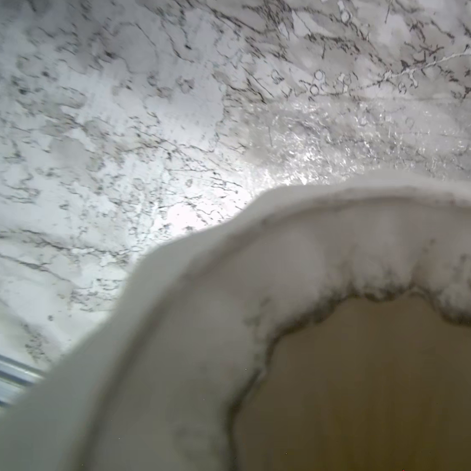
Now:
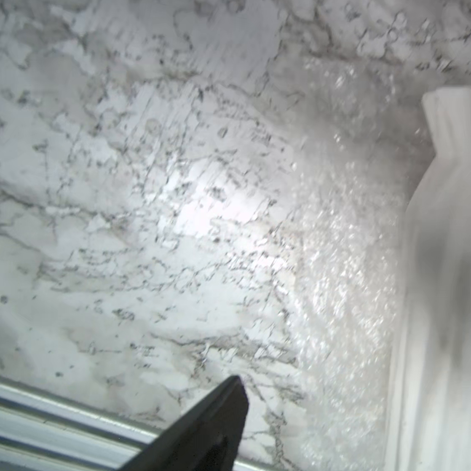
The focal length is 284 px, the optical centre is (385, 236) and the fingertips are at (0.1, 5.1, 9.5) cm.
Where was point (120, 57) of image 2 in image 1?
[110, 136]
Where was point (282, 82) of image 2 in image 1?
[229, 139]
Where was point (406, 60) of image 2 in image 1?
[329, 108]
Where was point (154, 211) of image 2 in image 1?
[146, 247]
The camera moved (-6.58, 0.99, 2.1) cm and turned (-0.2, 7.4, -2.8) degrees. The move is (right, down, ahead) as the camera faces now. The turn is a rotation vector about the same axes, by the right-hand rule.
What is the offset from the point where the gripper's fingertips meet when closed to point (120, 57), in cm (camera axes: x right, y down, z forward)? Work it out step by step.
In image 1: (110, 136)
Lens distortion: small
With the camera's turn undone = (110, 136) rotated by (0.2, -7.4, 2.8) degrees = (34, 103)
Parallax in x = 34 − 120 = -86 px
Pixels from centre = 34 − 385 = -351 px
Depth = (focal length × move right − pixels from centre × move ahead) / parallax = (284 × (-6.58) − (-351) × 2.1) / (-86) = (-1868.72 − (-737.1)) / (-86) = -1131.62 / (-86) = 13.2 cm
Right of the camera ≈ -12.4 cm
Down from the camera ≈ -7.8 cm
From the fingertips = (right, down, depth) − fingertips = (-12.4, -7.8, 13.2) − (0.1, 5.1, 9.5) = (-12.5, -12.9, 3.7) cm
Would closing now pinch that exact spot? no
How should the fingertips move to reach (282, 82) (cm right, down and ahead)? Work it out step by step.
In image 1: (229, 139)
Lens distortion: small
With the camera's turn undone = (229, 139) rotated by (0.2, -7.4, 2.8) degrees = (183, 121)
Parallax in x = 183 − 282 = -99 px
Pixels from centre = 183 − 385 = -202 px
Depth = (focal length × move right − pixels from centre × move ahead) / parallax = (284 × (-6.58) − (-202) × 2.1) / (-99) = (-1868.72 − (-424.2)) / (-99) = -1444.52 / (-99) = 14.6 cm
Right of the camera ≈ -5.3 cm
Down from the camera ≈ -7.4 cm
From the fingertips = (right, down, depth) − fingertips = (-5.3, -7.4, 14.6) − (0.1, 5.1, 9.5) = (-5.4, -12.5, 5.1) cm
Would closing now pinch that exact spot? no
